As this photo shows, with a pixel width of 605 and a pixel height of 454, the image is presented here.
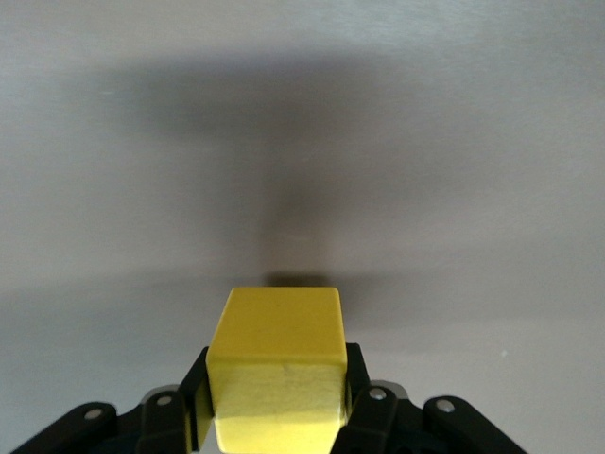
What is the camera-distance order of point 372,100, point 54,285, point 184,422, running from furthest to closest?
point 54,285 → point 372,100 → point 184,422

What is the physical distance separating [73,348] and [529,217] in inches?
10.03

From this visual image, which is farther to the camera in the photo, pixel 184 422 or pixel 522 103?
pixel 522 103

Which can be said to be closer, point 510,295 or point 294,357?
point 294,357

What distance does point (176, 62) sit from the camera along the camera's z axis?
0.481ft

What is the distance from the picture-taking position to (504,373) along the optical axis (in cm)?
20.1

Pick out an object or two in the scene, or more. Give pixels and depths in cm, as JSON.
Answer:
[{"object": "yellow block", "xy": [275, 364], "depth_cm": 12.6}]

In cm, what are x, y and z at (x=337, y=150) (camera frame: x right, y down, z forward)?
(1.4, -3.3, 15.8)

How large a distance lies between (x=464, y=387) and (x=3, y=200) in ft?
0.858

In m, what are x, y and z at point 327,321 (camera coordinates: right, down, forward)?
(0.009, 0.037, 0.146)

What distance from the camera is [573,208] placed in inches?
6.33

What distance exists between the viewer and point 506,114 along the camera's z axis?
14.7 centimetres

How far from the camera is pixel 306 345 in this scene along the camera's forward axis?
0.133 metres

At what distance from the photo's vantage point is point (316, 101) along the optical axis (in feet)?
0.492

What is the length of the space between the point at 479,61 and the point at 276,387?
144 mm

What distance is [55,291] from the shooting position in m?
0.198

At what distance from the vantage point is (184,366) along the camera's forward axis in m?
0.214

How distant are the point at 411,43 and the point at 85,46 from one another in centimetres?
12.9
